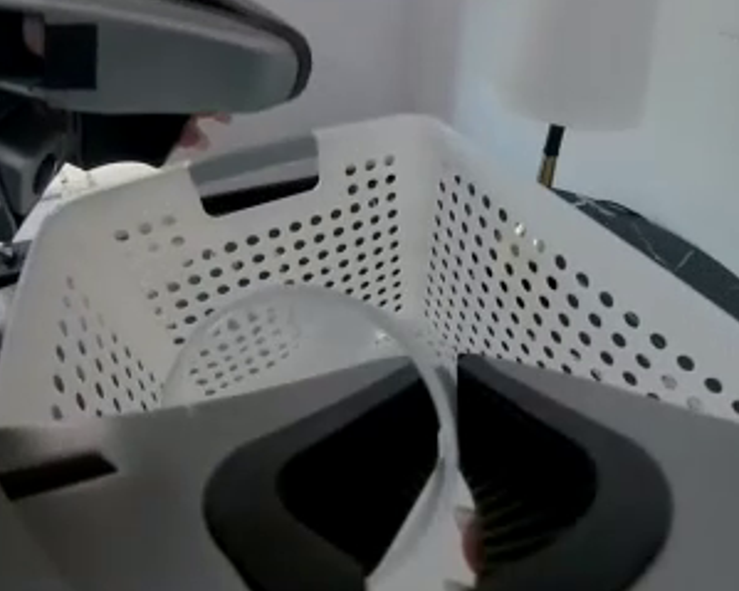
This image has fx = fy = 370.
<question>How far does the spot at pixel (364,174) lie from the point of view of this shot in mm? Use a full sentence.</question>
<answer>The camera's distance to the spot at pixel (364,174) comes out to 260 mm.</answer>
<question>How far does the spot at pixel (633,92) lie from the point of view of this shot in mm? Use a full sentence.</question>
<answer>The camera's distance to the spot at pixel (633,92) comes out to 219 mm.</answer>
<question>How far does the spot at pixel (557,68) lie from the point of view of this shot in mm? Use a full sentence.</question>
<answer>The camera's distance to the spot at pixel (557,68) comes out to 225 mm.</answer>
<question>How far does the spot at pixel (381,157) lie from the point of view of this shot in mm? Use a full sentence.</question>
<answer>The camera's distance to the spot at pixel (381,157) comes out to 256 mm.</answer>
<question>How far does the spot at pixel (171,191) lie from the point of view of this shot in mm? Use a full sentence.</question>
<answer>The camera's distance to the spot at pixel (171,191) comes out to 217 mm.</answer>
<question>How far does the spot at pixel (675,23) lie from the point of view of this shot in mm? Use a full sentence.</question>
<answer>The camera's distance to the spot at pixel (675,23) comes out to 298 mm.</answer>
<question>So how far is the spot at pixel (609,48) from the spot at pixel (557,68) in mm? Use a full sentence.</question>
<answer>The estimated distance from the spot at pixel (557,68) to the spot at pixel (609,48) is 45 mm.</answer>
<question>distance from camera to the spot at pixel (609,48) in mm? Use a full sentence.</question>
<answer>The spot at pixel (609,48) sits 200 mm from the camera.</answer>
